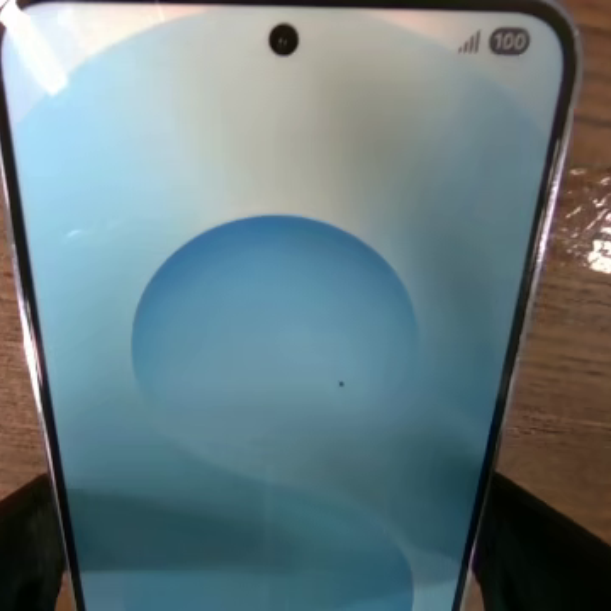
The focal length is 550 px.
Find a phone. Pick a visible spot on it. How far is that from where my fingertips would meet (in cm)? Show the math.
Where the fingertips would meet: pixel (270, 502), depth ≈ 9.5 cm
Phone: pixel (280, 163), depth ≈ 6.4 cm
Ahead = object depth - fingertip depth = 6.4 - 9.5 = -3.1 cm
Right of the fingertips ≈ 0.2 cm
Down from the fingertips ≈ -5.1 cm
Total distance = √(ahead² + right² + down²) = √((-3.1)² + 0.2² + (-5.1)²) = 6.0 cm
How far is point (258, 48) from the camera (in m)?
0.061
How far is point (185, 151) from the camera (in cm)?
6.3
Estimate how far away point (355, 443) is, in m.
0.078
